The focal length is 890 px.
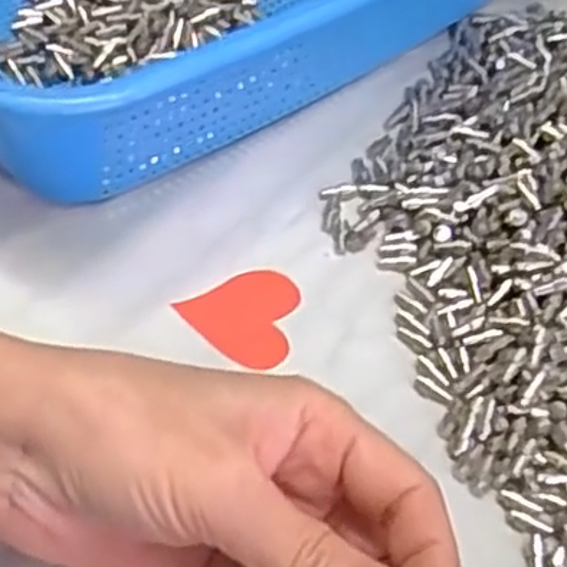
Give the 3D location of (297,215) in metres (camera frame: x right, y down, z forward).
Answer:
(0.005, -0.025, 0.330)

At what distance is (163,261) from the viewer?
0.31 meters

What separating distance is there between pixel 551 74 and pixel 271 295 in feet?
0.49

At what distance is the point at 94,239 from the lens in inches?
12.49

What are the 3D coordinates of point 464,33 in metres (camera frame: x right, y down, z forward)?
(0.078, -0.108, 0.393)

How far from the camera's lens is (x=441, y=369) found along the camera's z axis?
0.957ft

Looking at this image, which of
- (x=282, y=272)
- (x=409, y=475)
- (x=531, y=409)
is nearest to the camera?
(x=409, y=475)

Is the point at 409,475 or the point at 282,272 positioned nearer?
the point at 409,475

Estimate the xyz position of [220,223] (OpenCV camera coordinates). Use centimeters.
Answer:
(-2.3, -2.1, 32.4)

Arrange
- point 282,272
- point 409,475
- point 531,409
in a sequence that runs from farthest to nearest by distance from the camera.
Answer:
point 282,272, point 531,409, point 409,475

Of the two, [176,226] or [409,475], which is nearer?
[409,475]

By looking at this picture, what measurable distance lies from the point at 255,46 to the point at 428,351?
113mm

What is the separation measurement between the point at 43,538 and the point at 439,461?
0.405 feet

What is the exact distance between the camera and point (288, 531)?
0.20m

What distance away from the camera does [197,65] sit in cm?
27.3

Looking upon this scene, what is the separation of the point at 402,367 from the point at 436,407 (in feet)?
0.06

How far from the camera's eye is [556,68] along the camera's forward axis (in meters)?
0.36

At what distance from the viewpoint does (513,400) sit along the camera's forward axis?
10.97 inches

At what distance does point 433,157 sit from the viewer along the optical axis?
1.115ft

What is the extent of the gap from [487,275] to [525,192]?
0.111ft

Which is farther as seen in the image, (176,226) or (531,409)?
(176,226)

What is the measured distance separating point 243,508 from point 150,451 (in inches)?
0.95

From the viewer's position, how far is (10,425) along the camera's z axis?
0.20 meters
